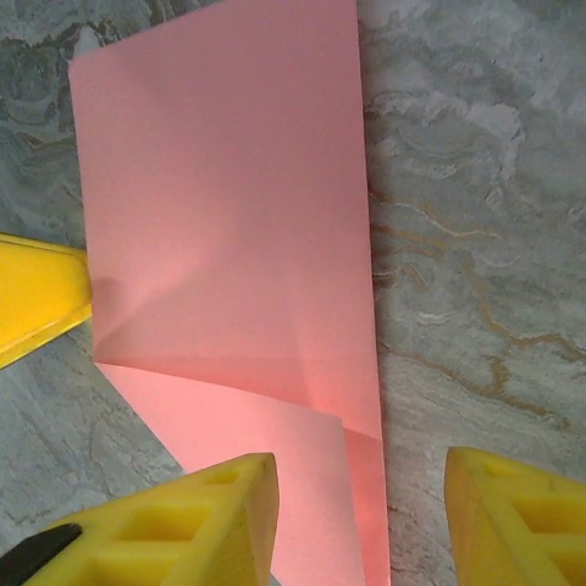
Should the hand be moved left or right to match up with the paper at (221, 116)? Left.
What's the planar correction from the current tool axis to the yellow slab at (28, 293)? Left: 3.7 inches, up: 0.6 inches.
Give the along-axis distance from the fingertip plane to the paper at (221, 116). 3.3 inches.
Estimate the vertical offset, in the gripper's own frame, from the end-effector axis to the paper at (221, 116). Up: 2.3 inches.
